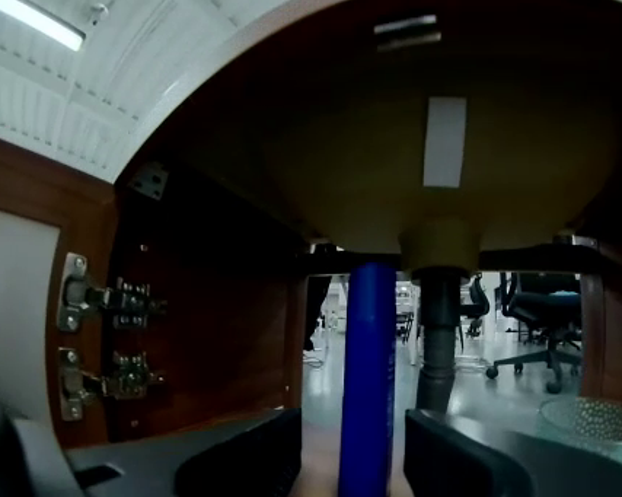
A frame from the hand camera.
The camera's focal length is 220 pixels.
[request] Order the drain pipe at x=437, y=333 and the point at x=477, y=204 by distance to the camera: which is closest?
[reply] point at x=477, y=204
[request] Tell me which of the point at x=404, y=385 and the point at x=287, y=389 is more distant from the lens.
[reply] point at x=404, y=385
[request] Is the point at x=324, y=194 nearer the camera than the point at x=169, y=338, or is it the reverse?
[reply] point at x=324, y=194
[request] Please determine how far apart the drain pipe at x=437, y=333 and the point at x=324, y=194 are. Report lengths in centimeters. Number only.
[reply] 16.0
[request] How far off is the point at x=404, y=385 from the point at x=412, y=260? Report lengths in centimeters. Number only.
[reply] 99.7
